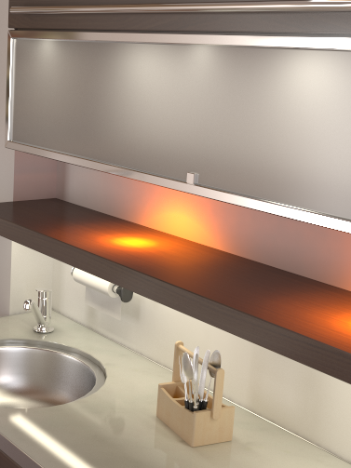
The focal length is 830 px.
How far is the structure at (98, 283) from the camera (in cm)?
225.2
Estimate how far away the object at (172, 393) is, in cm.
179.5
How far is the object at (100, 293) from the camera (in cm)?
225.6
